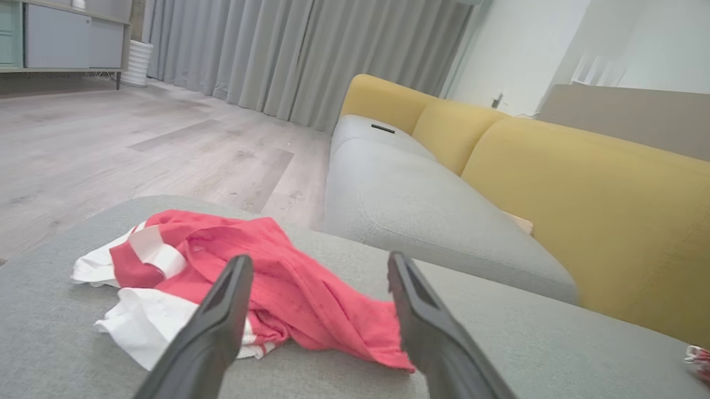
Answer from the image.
(1) What's farther from the viewpoint: pixel (32, 208) or pixel (370, 237)? Answer in a sentence.
Solution: Pixel (32, 208) is more distant.
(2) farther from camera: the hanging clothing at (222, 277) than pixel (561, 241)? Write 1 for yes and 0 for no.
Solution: I'd need a view that shows the hanging clothing, and this one doesn't.
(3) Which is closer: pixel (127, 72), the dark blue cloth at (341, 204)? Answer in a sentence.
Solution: I don't see any dark blue cloth in this image.
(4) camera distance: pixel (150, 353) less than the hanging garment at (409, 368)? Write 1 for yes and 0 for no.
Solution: I can't see the hanging garment here.
